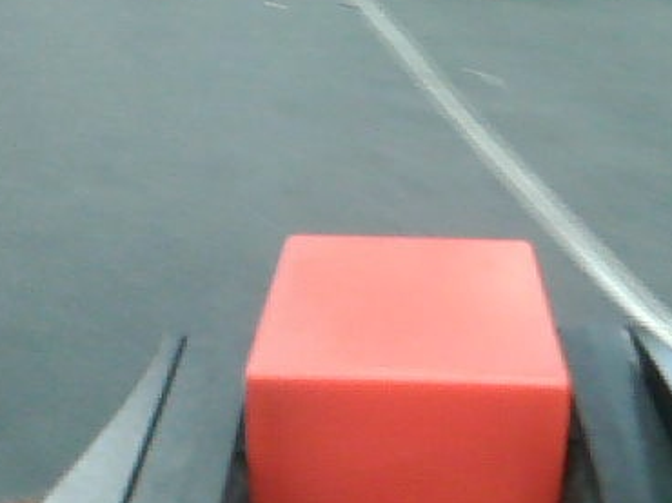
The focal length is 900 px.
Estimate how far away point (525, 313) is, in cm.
10.7
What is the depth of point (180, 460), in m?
0.09
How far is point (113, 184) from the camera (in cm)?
66.6
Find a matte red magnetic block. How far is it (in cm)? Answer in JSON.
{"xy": [407, 402], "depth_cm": 9.4}
